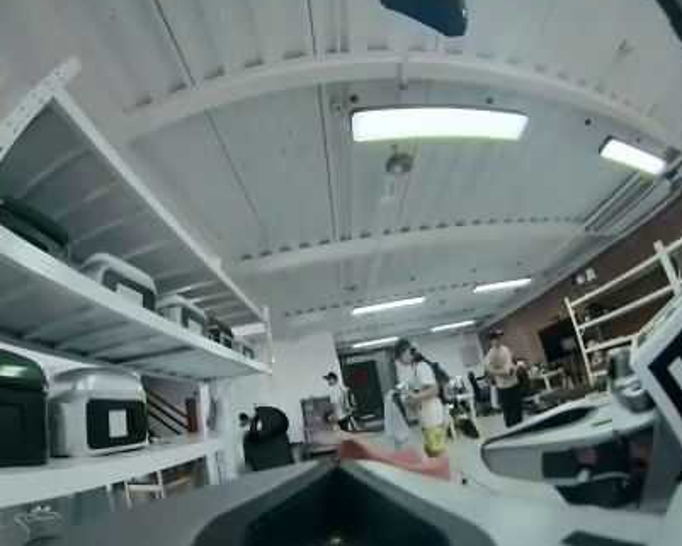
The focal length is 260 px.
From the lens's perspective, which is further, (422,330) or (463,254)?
(422,330)

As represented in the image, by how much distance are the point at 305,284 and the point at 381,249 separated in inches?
51.84

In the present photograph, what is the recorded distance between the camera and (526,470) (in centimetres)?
10.8

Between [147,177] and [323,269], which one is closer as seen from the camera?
[147,177]

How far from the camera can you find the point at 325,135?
1851 millimetres

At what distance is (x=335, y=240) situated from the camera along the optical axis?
2993 millimetres

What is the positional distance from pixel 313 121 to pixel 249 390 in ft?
15.803

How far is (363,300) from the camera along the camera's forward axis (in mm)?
4599

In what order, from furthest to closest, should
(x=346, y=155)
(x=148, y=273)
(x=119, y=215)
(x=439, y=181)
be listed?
(x=439, y=181)
(x=346, y=155)
(x=148, y=273)
(x=119, y=215)

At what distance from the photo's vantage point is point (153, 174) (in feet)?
5.423

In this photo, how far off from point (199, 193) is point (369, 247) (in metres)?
1.824

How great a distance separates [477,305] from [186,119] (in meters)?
5.299

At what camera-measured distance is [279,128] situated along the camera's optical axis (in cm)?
173.1

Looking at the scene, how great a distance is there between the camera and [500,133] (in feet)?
5.010

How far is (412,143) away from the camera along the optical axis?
2.028m

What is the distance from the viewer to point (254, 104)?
5.061ft

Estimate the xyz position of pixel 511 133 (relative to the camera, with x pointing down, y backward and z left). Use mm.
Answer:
(-991, -1523, -1114)

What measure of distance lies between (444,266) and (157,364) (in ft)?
12.666

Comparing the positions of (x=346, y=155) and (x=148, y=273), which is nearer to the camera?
(x=148, y=273)

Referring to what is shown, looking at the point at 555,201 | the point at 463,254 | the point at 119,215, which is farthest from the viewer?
the point at 463,254

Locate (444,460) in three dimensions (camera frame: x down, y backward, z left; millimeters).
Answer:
(1211, -1334, -714)

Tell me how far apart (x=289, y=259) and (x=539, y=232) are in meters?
3.367

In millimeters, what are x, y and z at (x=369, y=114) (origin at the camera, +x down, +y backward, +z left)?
(-894, -1394, -158)
